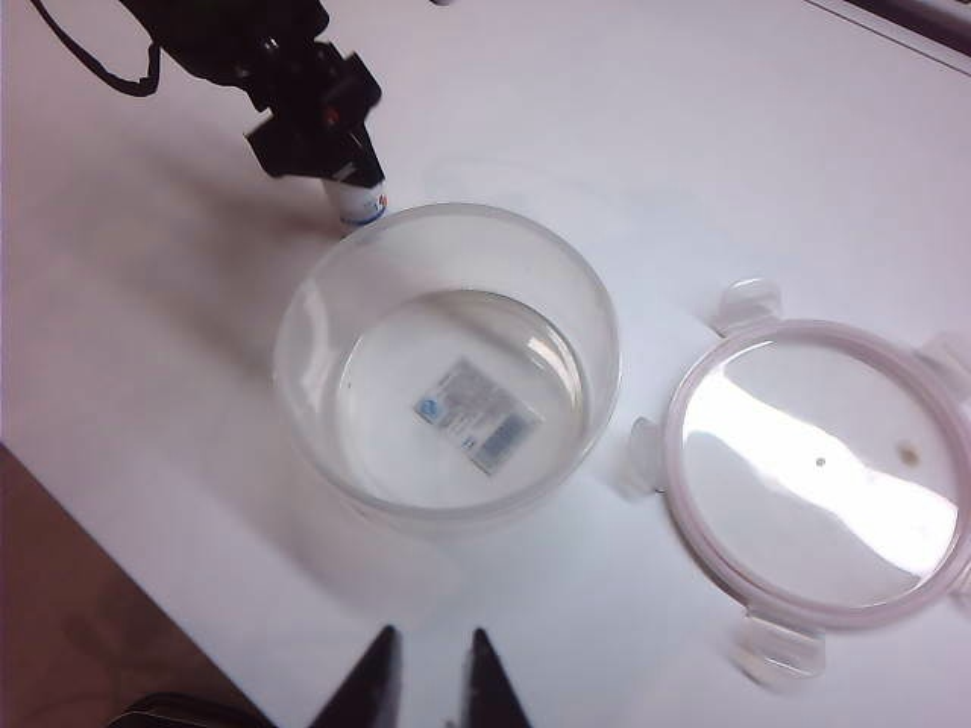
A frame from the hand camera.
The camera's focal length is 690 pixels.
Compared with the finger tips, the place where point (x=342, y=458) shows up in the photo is higher.
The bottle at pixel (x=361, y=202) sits 32 centimetres from the gripper's fingertips.
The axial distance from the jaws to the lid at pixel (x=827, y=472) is 21 centimetres.
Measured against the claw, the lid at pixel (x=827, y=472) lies right.
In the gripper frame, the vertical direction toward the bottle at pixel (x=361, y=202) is down.
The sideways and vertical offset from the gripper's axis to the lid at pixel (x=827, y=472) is 17 centimetres right and 15 centimetres down.
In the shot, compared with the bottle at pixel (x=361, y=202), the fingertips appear lower.
